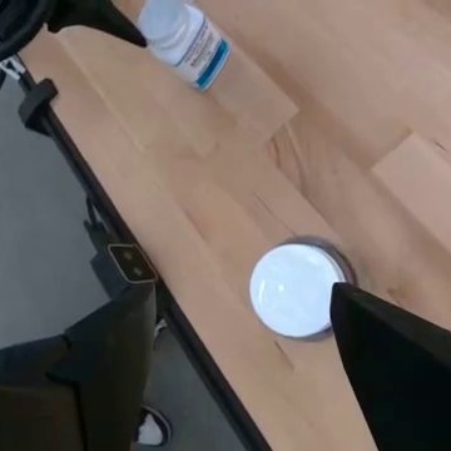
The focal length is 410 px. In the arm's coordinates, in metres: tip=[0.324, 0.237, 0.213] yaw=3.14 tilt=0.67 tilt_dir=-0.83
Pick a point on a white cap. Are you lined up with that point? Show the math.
White cap: pixel (297, 271)
Spot straight below the gripper: (363, 282)
Gap right in the image ≈ -0.017 m
Gap up in the image ≈ 0.008 m
Image right, in the arm's axes = (cos(yaw), sin(yaw)) = (cos(3.14), sin(3.14)) = (-1.000, 0.002)
Image up, in the arm's axes = (-sin(yaw), cos(yaw)) = (-0.002, -1.000)
Move = gap right × image right + gap up × image up = -0.017 × (-1.000, 0.002) + 0.008 × (-0.002, -1.000) = (0.017, -0.008) m
Goal = tip + move = (0.324, 0.237) + (0.017, -0.008) = (0.341, 0.229) m
Length of the move = √(0.017² + (-0.008)²) = 0.019 m
Lined up (within 0.02 m)? 0.019 < 0.02, so yes
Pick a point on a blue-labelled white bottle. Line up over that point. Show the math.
Blue-labelled white bottle: pixel (189, 45)
Spot straight below the gripper: (363, 282)
Gap right in the image ≈ -0.119 m
Gap up in the image ≈ 0.194 m
Image right, in the arm's axes = (cos(yaw), sin(yaw)) = (cos(3.14), sin(3.14)) = (-1.000, 0.002)
Image up, in the arm's axes = (-sin(yaw), cos(yaw)) = (-0.002, -1.000)
Move = gap right × image right + gap up × image up = -0.119 × (-1.000, 0.002) + 0.194 × (-0.002, -1.000) = (0.119, -0.194) m
Goal = tip + move = (0.324, 0.237) + (0.119, -0.194) = (0.443, 0.043) m
Length of the move = √(0.119² + (-0.194)²) = 0.228 m
Already lined up (within 0.02 m)? 0.228 ≥ 0.02, so no
